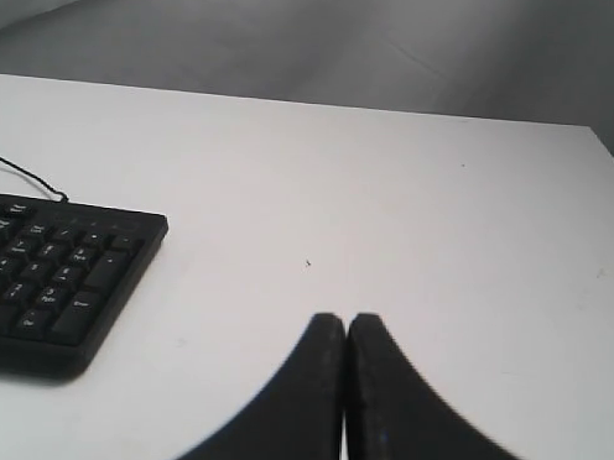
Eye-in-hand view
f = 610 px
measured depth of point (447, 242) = 46.1 cm
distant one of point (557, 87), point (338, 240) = point (557, 87)
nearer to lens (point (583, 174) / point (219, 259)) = point (219, 259)
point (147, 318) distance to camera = 37.9 cm
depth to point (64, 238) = 40.5 cm
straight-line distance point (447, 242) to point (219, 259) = 17.1 cm
